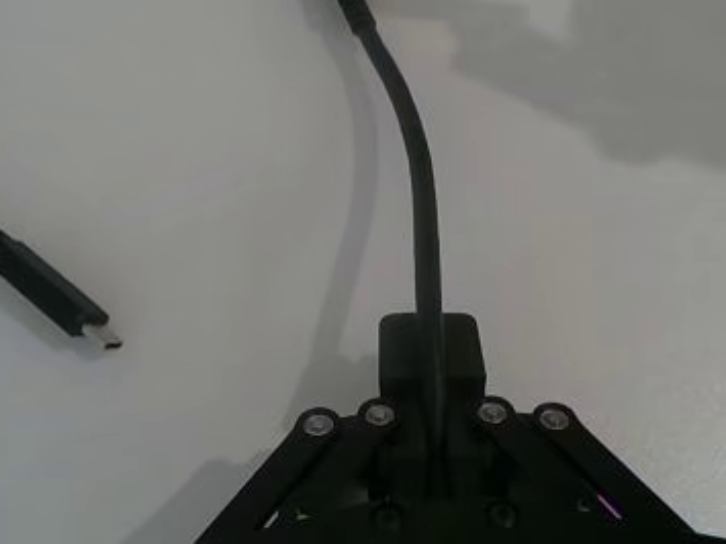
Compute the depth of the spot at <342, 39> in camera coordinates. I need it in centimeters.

I'd estimate 22.2 cm.

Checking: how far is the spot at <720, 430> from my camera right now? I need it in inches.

7.1 in, roughly.

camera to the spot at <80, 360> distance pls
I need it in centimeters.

Close to 18.4 cm.

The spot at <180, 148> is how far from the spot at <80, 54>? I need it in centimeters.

Best guess: 3.8 cm.

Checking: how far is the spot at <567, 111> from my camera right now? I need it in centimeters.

It's 21.5 cm away.

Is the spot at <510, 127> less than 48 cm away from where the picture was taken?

yep

